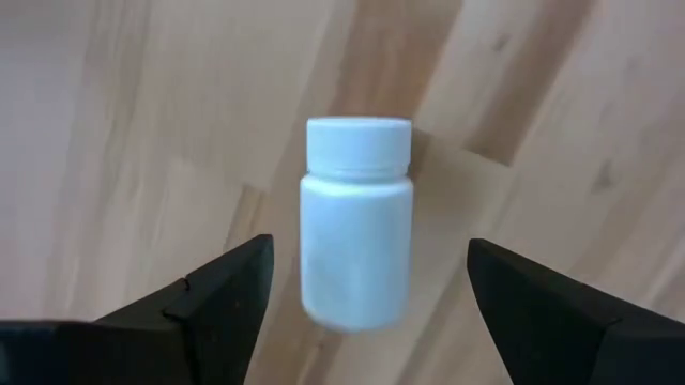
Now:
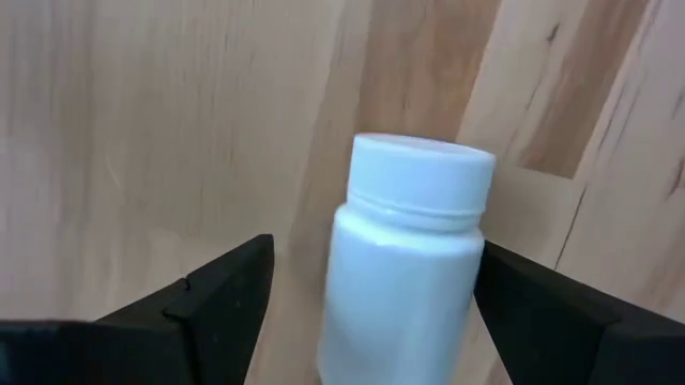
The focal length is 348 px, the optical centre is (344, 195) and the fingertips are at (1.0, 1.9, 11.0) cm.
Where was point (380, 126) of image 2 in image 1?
[352, 111]
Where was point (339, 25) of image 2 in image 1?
[331, 18]
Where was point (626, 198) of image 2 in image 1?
[556, 188]
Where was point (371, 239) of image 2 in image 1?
[327, 193]
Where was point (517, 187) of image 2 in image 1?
[460, 167]
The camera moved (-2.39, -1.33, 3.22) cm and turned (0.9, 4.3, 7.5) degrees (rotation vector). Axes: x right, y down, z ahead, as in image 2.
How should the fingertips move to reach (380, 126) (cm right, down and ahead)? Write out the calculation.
Same point in image 1: (352, 111)
Lens distortion: small
Corrected for the turn = (352, 111) rotated by (-0.9, -4.3, -7.5) degrees = (315, 118)
Parallax in x = 315 - 380 = -65 px
Pixels from centre = 315 - 344 = -29 px
Depth = (focal length · move right - pixels from centre · move ahead) / parallax = (348 · (-2.39) - (-29) · 3.22) / (-65) = (-831.72 - (-93.38)) / (-65) = -738.34 / (-65) = 11.4 cm
Right of the camera = (x - centre x) · depth / focal length = (380 - 344) · 11.4 / 348 = 1.2 cm
Down from the camera = (y - centre y) · depth / focal length = (126 - 195) · 11.4 / 348 = -2.3 cm
From the fingertips = (right, down, depth) - fingertips = (1.2, -2.3, 11.4) - (1.0, 1.9, 11.0) = (0.2, -4.2, 0.4) cm
If I closed now, would that point be between the fingertips? no
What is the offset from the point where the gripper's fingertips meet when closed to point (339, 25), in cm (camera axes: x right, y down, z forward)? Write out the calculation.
Same point in image 1: (331, 18)
Lens distortion: small
Corrected for the turn = (331, 18) rotated by (-0.9, -4.3, -7.5) degrees = (282, 28)
Parallax in x = 282 - 339 = -57 px
Pixels from centre = 282 - 344 = -62 px
Depth = (focal length · move right - pixels from centre · move ahead) / parallax = (348 · (-2.39) - (-62) · 3.22) / (-57) = (-831.72 - (-199.64)) / (-57) = -632.08 / (-57) = 11.1 cm
Right of the camera = (x - centre x) · depth / focal length = (339 - 344) · 11.1 / 348 = -0.2 cm
Down from the camera = (y - centre y) · depth / focal length = (25 - 195) · 11.1 / 348 = -5.4 cm
From the fingertips = (right, down, depth) - fingertips = (-0.2, -5.4, 11.1) - (1.0, 1.9, 11.0) = (-1.2, -7.3, 0.1) cm
If I closed now, would that point be between the fingertips? no
